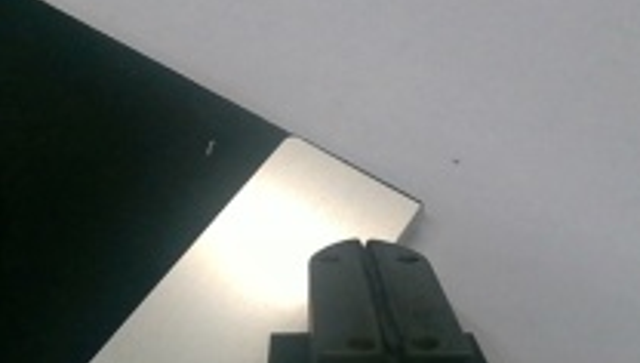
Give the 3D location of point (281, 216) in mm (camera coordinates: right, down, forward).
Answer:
(-7, 6, 117)

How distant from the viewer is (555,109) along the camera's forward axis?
0.474 feet

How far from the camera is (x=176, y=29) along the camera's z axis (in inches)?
5.98

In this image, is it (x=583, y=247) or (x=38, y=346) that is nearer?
(x=38, y=346)

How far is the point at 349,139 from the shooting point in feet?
0.45

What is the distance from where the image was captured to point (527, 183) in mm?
133

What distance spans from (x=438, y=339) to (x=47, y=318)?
66 mm

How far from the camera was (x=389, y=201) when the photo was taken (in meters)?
0.13

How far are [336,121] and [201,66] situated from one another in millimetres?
32

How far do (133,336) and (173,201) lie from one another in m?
0.03

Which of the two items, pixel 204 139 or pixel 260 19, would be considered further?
pixel 260 19

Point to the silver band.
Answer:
(161, 343)

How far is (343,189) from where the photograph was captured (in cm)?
12.6

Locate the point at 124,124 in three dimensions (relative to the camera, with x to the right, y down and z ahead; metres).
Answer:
(-0.038, -0.011, 0.131)

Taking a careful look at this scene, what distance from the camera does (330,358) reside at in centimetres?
7.3

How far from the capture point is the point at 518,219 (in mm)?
128

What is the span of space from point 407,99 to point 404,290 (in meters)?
0.07
